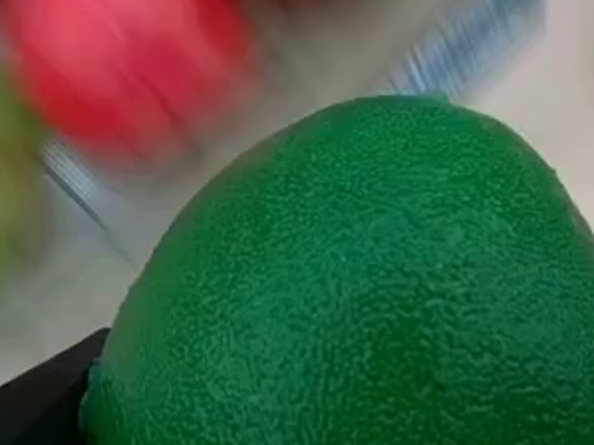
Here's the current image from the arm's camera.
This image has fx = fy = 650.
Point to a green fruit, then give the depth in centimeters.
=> [366, 358], 6.5 cm
